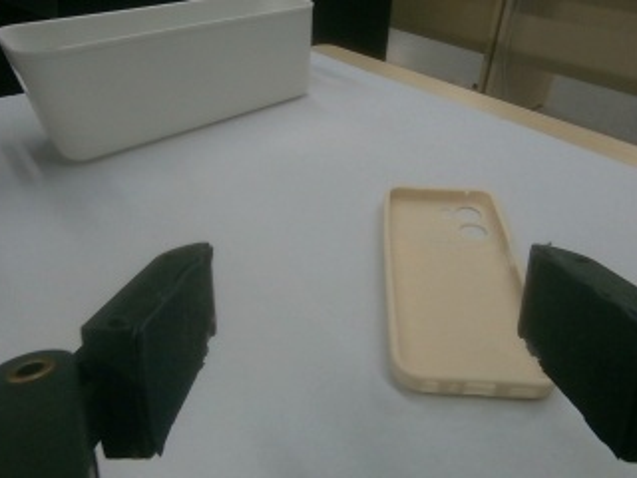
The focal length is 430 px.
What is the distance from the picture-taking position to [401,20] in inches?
82.25

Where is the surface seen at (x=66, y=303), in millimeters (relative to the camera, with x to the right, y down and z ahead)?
(-144, 37, 250)

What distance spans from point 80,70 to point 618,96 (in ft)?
8.797

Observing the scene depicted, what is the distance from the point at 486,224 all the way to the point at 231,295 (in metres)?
0.183

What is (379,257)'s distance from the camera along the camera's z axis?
0.279 m

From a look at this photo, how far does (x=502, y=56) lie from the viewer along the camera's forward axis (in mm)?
1758

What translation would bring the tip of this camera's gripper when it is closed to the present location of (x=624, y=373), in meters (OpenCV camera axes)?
(0.039, 0.015, -0.043)

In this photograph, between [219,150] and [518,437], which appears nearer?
[518,437]

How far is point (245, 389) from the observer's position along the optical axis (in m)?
0.207

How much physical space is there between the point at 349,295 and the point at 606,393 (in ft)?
0.601

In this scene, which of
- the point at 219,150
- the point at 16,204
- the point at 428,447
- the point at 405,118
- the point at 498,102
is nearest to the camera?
the point at 428,447

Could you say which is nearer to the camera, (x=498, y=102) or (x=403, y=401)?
(x=403, y=401)

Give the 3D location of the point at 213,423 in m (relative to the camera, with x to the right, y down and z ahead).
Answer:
(-0.047, 0.082, 0.194)

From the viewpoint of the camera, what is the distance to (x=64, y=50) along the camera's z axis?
31.8 centimetres

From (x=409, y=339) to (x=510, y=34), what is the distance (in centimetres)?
184.3

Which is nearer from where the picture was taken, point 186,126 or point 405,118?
point 186,126

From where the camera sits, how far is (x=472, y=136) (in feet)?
1.354

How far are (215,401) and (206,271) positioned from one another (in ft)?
0.443

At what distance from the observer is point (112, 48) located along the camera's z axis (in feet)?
1.100

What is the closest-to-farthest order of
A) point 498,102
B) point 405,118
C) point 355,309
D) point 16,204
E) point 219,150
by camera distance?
point 355,309
point 16,204
point 219,150
point 405,118
point 498,102

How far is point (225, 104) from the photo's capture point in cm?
42.1

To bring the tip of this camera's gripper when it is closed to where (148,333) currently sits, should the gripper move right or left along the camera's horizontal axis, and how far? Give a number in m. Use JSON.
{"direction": "left", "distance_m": 0.037}

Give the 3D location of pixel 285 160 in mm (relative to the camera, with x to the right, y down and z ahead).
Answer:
(-28, -68, 377)

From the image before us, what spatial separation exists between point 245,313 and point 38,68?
9.57 inches

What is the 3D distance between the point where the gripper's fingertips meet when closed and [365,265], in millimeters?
163

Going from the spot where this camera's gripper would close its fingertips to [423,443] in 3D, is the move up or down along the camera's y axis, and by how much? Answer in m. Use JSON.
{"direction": "down", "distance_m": 0.081}

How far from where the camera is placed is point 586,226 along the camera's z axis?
0.990ft
